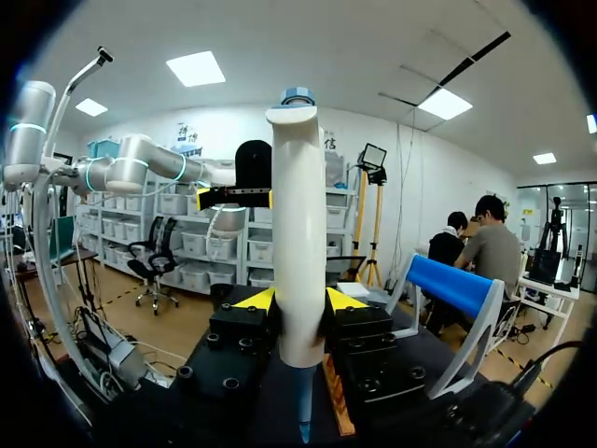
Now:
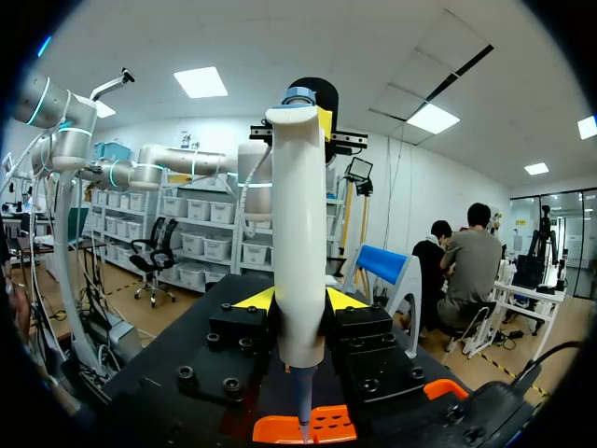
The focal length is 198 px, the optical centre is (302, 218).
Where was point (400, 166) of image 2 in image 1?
[412, 154]
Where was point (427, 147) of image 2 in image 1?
[437, 134]
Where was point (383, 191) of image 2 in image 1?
[394, 180]
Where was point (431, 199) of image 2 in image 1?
[442, 188]
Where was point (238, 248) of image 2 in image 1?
[243, 246]
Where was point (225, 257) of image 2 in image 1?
[230, 256]
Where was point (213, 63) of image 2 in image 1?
[208, 47]
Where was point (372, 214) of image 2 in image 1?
[385, 204]
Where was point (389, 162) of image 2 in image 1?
[399, 150]
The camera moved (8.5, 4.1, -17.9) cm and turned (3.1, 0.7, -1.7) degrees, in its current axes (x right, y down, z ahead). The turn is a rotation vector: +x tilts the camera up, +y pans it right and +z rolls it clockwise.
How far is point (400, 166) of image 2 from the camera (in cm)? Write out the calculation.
Match in image 1: (412, 154)
Lens distortion: too large to triangulate
Depth ~ 287.1 cm
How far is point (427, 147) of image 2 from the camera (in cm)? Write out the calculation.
Match in image 1: (437, 134)
Lens distortion: too large to triangulate
Depth ~ 287.3 cm
